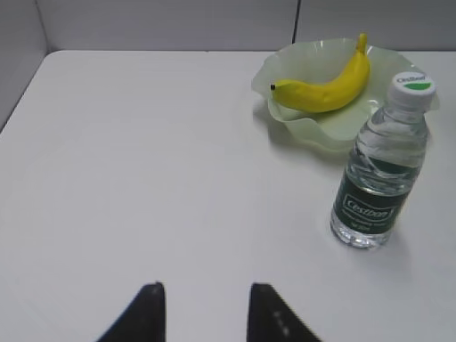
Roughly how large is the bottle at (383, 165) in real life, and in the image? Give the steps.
Real size ≈ 17.0 cm
Edge pixels: (352, 245), (420, 73)
Size in the image = √((420 − 352)² + (245 − 73)²) = 185 px
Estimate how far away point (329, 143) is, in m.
0.50
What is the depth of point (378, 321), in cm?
38.1
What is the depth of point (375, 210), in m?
0.39
